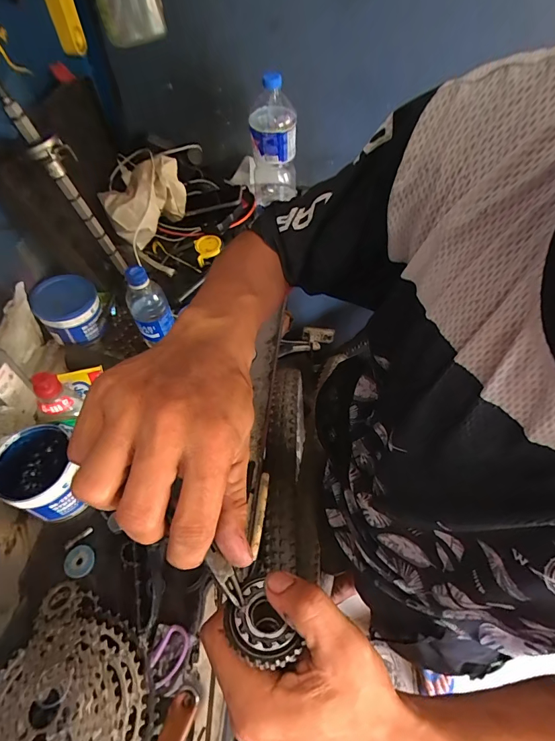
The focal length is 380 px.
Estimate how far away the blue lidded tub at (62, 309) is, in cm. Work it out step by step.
Edges: (31, 308), (103, 308)
Real size ~ 13.0 cm
Apparent size = 103 - 31 = 72 px
Distance = focal length * real size / apparent size = 380 * 13.0 / 72 = 68.6 cm
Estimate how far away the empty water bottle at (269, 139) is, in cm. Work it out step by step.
Edges: (272, 72), (272, 203)
Real size ~ 25.5 cm
Apparent size = 203 - 72 = 131 px
Distance = focal length * real size / apparent size = 380 * 25.5 / 131 = 74.0 cm
